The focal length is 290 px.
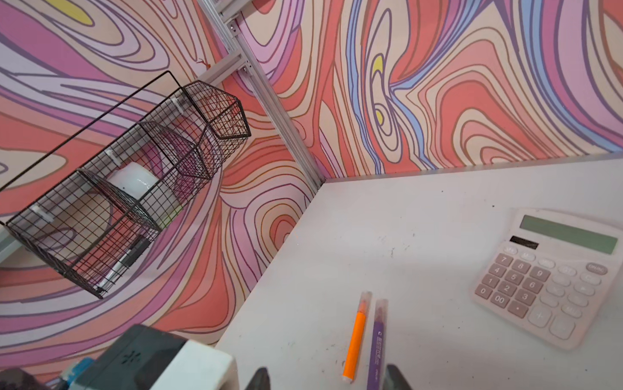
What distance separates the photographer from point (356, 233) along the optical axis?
2.017 feet

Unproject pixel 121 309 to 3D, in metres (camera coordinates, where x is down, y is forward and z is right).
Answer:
(0.204, 0.542, -0.358)

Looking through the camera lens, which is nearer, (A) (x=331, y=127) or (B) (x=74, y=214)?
(B) (x=74, y=214)

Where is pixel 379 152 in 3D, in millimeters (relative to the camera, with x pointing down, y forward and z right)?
(-95, 720, 171)

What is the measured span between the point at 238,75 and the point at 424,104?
444 millimetres

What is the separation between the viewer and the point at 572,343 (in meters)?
0.282

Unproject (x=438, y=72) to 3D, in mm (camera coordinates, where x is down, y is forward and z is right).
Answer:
(-208, 536, 233)

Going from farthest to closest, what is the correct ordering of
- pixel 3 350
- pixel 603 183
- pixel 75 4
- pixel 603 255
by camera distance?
pixel 75 4, pixel 3 350, pixel 603 183, pixel 603 255

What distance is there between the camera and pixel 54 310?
47.7cm

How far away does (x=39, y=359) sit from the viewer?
461 mm

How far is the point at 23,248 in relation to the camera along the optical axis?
1.498 ft

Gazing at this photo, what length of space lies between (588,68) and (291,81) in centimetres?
55.6

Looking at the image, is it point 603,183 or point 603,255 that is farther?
point 603,183

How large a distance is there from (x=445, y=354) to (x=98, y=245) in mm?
577

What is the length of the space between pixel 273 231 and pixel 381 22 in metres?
0.514

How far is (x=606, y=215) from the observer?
0.370m

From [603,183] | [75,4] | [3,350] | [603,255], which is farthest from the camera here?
[75,4]

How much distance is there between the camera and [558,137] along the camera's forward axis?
485mm

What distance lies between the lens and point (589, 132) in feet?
1.501

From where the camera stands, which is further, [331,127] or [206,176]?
[331,127]

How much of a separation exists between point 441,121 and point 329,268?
0.361m

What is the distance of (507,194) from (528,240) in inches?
5.09

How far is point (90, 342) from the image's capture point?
0.506 m
